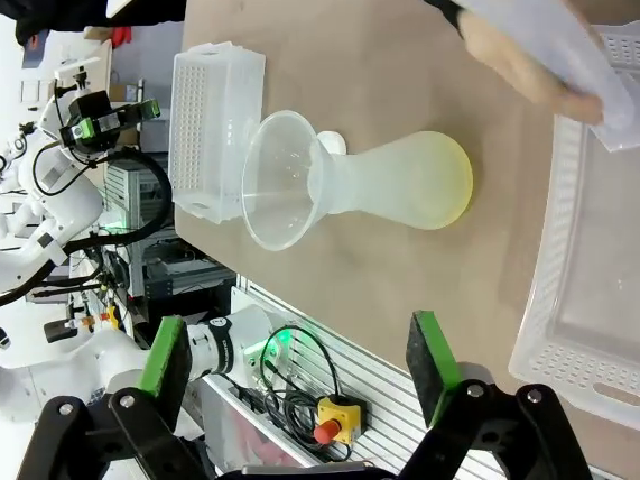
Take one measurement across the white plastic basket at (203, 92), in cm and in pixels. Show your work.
Physical span: about 29.1 cm
Edges: (207, 218), (221, 44)
Span in the image = sqrt((221 - 207)^2 + (218 - 44)^2) = 175 px
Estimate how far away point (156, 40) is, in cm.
329.9
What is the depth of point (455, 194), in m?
0.369
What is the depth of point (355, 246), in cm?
52.0
